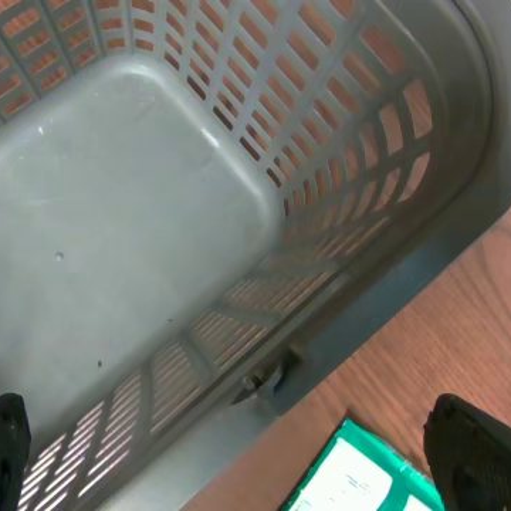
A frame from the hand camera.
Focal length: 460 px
Q: Relative to the green packet seen at (x=359, y=477), is a leftward gripper move in the camera view a move away from or toward it?
A: away from
Q: If each half of the frame held a separate inventory, which half's inventory, right or left, would contain the green packet seen at (x=359, y=477)?
A: right
